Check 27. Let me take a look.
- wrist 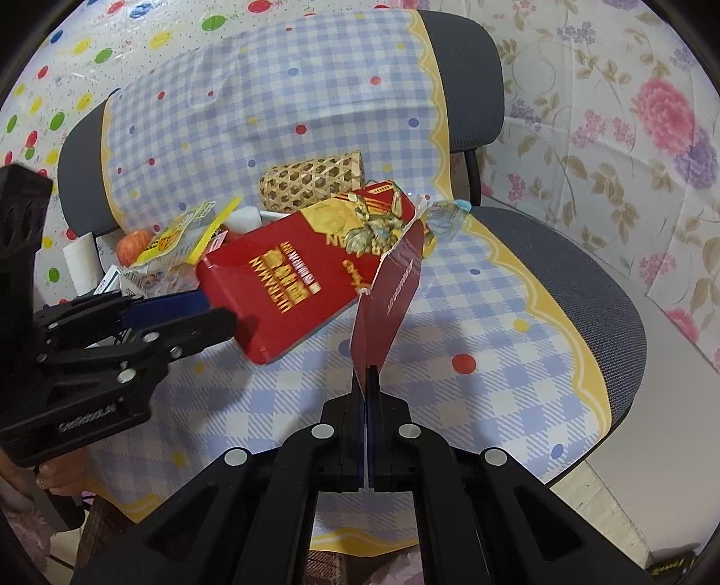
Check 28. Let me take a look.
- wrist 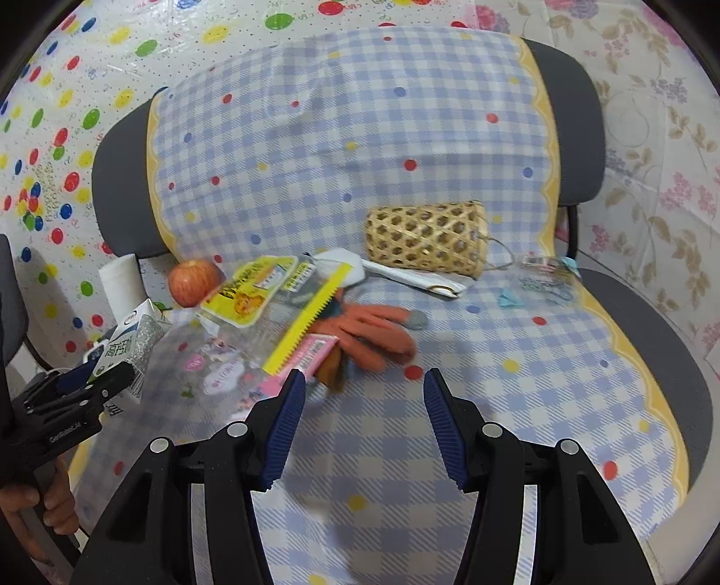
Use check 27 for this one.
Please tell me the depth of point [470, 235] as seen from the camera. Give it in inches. 11.4 inches.
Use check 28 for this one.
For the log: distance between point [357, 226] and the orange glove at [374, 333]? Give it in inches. 7.4 inches.
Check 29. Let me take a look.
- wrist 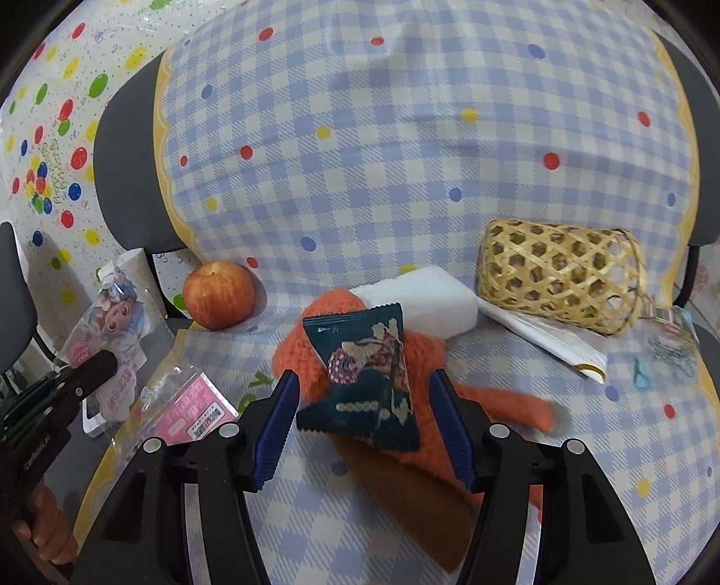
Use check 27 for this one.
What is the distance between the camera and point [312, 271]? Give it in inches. 7.5 inches.
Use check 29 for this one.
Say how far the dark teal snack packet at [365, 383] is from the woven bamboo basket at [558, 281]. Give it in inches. 5.8 inches.
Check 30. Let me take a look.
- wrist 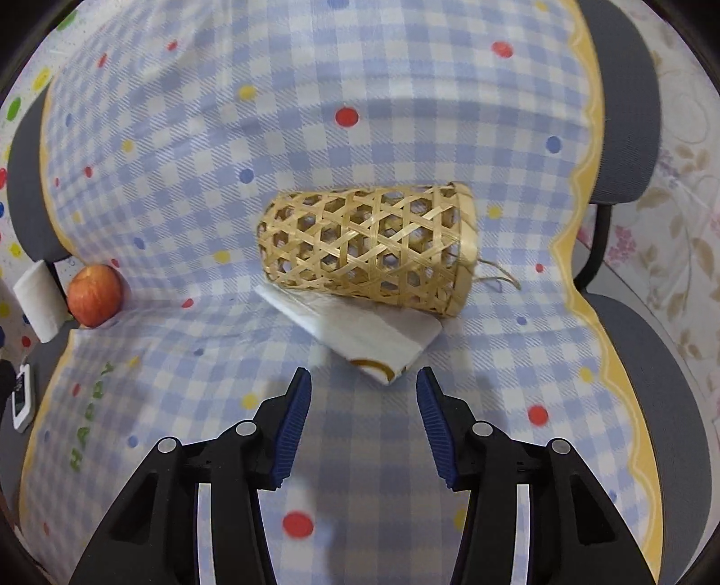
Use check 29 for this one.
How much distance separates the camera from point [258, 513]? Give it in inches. 4.6 inches.
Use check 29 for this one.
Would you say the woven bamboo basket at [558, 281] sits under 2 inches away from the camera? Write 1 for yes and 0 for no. 0
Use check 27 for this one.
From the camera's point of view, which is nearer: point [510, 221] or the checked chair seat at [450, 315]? The checked chair seat at [450, 315].
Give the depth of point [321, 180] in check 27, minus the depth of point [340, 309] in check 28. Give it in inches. 2.9 inches.
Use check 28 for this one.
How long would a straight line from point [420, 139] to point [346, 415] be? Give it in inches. 12.0 inches.
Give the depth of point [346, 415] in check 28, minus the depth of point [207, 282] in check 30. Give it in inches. -2.6 inches.
